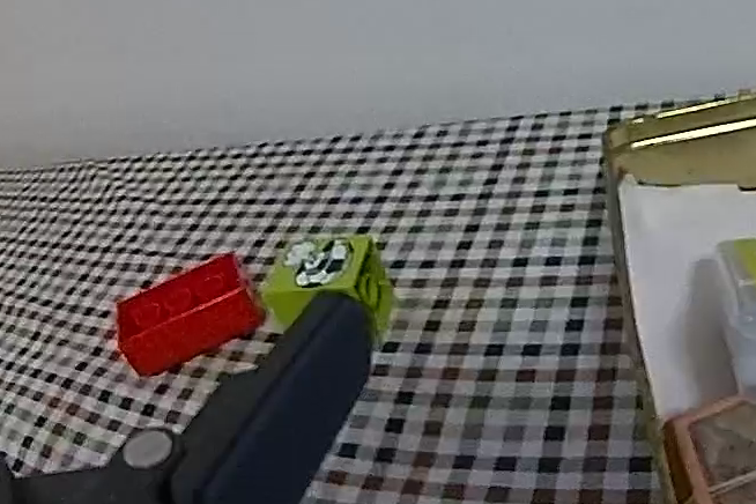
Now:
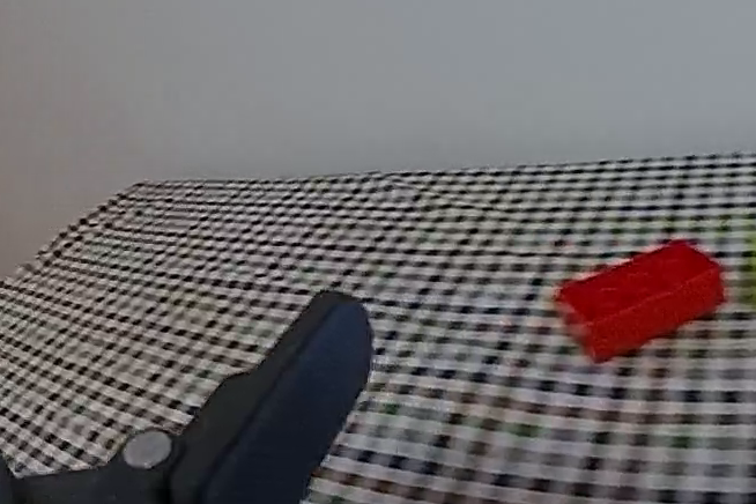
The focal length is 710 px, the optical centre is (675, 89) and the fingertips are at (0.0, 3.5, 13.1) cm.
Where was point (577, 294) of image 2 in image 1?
[130, 306]
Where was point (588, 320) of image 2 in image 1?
[134, 333]
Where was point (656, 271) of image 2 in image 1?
[197, 285]
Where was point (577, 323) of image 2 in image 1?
[126, 335]
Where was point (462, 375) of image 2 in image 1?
[58, 379]
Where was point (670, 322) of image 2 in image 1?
[210, 340]
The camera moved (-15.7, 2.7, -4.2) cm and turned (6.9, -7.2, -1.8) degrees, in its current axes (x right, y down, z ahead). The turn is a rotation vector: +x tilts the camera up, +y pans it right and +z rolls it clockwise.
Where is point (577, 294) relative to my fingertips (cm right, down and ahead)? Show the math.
Same point in image 1: (130, 306)
Lens distortion: too large to triangulate
Depth by eye ~ 26.7 cm
Right of the camera ~ -3.8 cm
Down from the camera ~ 8.0 cm
From the fingertips = (right, down, depth) - fingertips = (-3.8, 8.0, 26.7) - (0.0, 3.5, 13.1) = (-3.8, 4.5, 13.6) cm
Is that point where the fingertips would close? no
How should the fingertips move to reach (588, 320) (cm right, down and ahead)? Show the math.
Same point in image 1: (134, 333)
Lens distortion: too large to triangulate
Depth by eye ~ 25.1 cm
Right of the camera ~ -3.2 cm
Down from the camera ~ 8.6 cm
From the fingertips = (right, down, depth) - fingertips = (-3.2, 8.6, 25.1) - (0.0, 3.5, 13.1) = (-3.2, 5.1, 12.0) cm
Is that point where the fingertips would close? no
